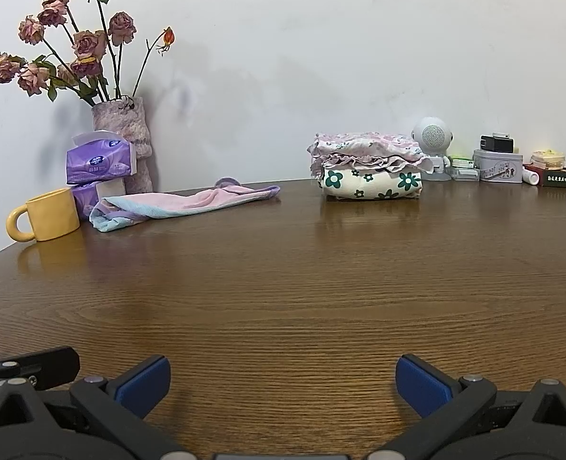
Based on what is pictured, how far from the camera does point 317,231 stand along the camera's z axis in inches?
15.88

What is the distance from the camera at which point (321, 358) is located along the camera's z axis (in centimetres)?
18.2

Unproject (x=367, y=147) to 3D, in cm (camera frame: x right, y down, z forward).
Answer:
(12.5, -12.4, 51.2)

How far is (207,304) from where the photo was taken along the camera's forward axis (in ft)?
0.84

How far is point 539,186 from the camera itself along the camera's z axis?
611mm

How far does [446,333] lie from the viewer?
191 mm

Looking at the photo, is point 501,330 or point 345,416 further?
point 501,330

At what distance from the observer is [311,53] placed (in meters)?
0.71

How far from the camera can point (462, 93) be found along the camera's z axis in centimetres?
67.9

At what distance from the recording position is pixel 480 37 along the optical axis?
0.63m

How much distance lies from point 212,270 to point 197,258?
1.68 inches

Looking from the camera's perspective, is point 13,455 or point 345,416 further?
point 345,416

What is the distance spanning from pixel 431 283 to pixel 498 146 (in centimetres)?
56.4

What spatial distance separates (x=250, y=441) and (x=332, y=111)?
710mm

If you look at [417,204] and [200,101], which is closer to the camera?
[417,204]

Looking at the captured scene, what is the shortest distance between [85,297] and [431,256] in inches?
12.53

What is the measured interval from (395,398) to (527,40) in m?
0.88

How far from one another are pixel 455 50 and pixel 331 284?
27.00 inches

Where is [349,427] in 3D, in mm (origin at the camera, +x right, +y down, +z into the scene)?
(29, 84, 133)

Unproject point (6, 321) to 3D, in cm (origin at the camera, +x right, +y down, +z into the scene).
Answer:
(-25.9, 7.6, 25.0)

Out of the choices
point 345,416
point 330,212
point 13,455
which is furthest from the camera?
point 330,212

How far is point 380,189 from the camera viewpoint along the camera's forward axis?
0.51 metres

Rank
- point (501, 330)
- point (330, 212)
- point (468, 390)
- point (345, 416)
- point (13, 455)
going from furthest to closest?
point (330, 212)
point (501, 330)
point (345, 416)
point (468, 390)
point (13, 455)
